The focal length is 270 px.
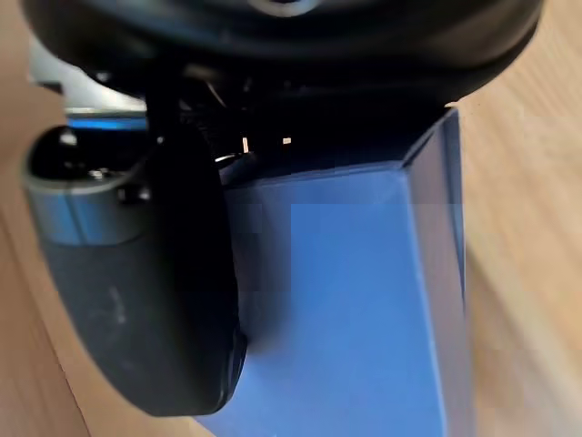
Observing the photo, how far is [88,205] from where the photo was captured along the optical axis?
0.045 meters

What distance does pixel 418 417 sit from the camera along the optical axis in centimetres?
7.1

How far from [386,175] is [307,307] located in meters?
0.038

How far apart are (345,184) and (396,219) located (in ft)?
0.037

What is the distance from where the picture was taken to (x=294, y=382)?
3.34 inches

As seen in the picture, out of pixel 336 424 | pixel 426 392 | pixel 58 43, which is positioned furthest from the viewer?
pixel 336 424

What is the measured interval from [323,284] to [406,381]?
1.25 inches

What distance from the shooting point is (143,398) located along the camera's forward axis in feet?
0.218

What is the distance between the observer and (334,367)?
0.244ft

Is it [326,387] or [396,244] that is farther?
[326,387]

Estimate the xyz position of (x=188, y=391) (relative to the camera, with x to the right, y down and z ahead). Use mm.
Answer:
(-25, 40, 65)

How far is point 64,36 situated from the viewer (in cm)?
4.4

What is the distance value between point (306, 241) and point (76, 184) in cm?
4.2

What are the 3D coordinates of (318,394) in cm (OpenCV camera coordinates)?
(0.7, 5.2, 8.3)

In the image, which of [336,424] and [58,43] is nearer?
[58,43]

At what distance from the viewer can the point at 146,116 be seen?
50mm

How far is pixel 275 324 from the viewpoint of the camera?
7.6 cm

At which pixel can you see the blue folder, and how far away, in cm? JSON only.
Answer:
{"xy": [364, 319], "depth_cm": 6.3}
